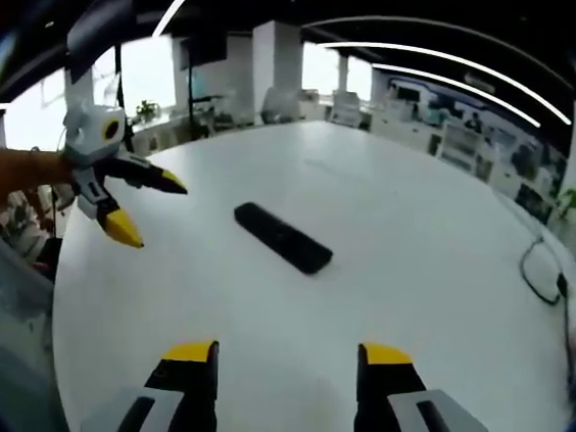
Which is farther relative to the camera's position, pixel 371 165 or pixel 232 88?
pixel 232 88

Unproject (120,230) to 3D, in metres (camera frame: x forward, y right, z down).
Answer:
(0.169, -0.168, 0.010)

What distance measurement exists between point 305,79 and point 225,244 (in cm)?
412.5

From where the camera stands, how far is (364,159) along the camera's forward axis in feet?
1.828

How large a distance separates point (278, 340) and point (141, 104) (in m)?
3.194

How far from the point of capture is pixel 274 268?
0.228 m

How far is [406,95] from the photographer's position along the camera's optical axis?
134.45 inches

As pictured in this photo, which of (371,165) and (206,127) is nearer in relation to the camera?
(371,165)

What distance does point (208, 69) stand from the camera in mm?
2425

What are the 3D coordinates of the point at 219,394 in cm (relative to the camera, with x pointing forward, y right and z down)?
(11.4, -5.2, 13.2)

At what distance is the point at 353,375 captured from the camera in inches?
5.16

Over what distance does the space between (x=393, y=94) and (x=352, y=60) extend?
115.5cm

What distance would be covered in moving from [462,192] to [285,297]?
568 millimetres

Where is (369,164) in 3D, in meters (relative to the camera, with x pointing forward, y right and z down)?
(0.525, 0.210, -0.136)

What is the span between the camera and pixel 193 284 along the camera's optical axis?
0.203 meters

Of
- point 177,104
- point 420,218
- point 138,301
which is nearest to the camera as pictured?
point 138,301

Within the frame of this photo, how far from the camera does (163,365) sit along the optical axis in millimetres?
64

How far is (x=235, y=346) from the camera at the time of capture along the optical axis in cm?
15.1

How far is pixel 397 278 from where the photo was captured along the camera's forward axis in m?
0.218

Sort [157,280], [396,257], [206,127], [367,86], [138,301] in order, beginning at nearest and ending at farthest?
1. [138,301]
2. [157,280]
3. [396,257]
4. [206,127]
5. [367,86]

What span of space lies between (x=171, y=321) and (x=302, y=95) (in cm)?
333.5

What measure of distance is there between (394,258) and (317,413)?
0.652 feet
